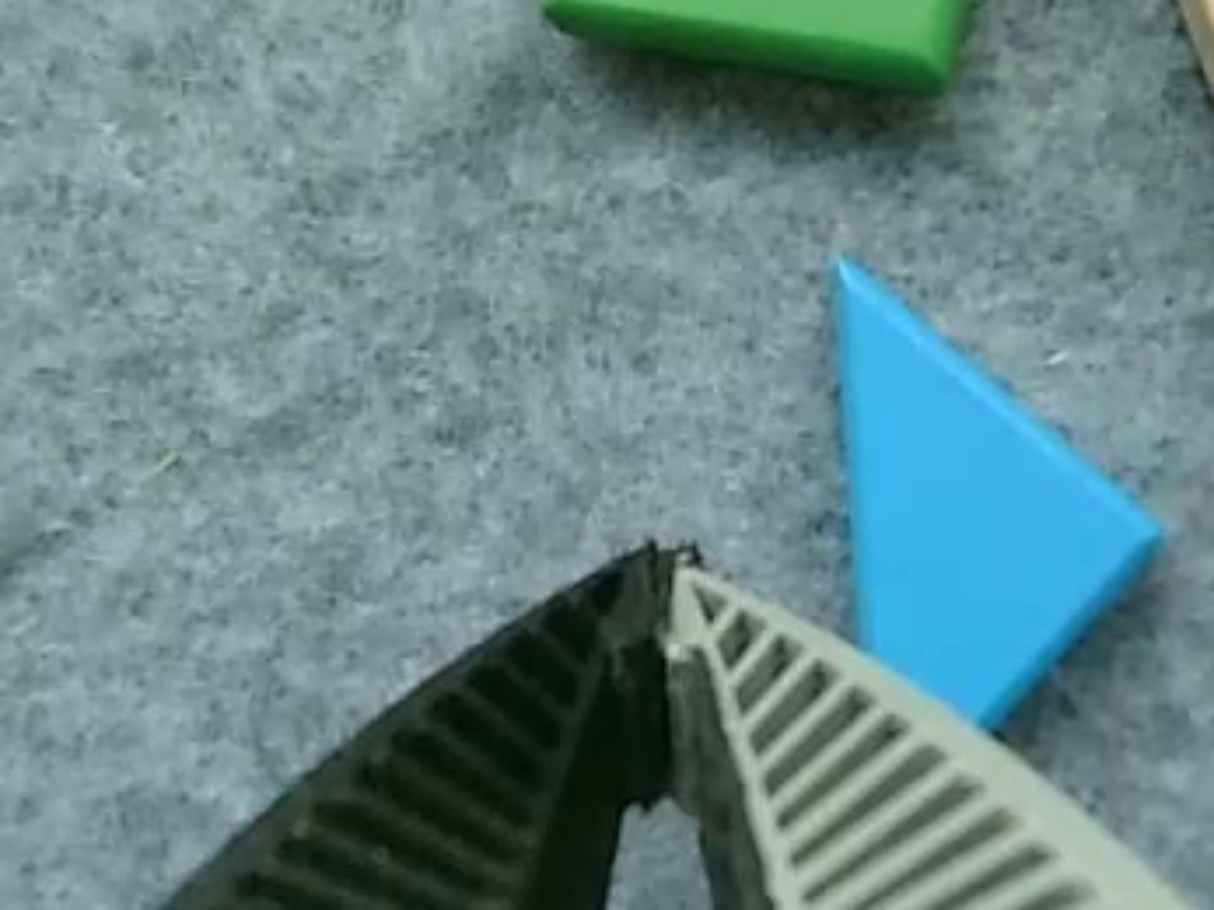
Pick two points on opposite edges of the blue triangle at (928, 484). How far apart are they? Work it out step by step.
True size ~ 1.9 cm
Edges: (855, 570), (1007, 392)
Apparent size = sqrt((1007 - 855)**2 + (570 - 392)**2) = 234 px
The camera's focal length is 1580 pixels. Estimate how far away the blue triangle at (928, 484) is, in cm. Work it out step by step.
Depth = focal length * true size / apparent size = 1580 * 1.9 / 234 = 12.8 cm
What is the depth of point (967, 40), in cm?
13.9
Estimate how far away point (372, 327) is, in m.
0.145
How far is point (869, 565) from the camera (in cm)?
12.7
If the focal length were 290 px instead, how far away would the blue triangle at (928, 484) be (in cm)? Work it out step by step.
Depth = focal length * true size / apparent size = 290 * 1.9 / 234 = 2.4 cm
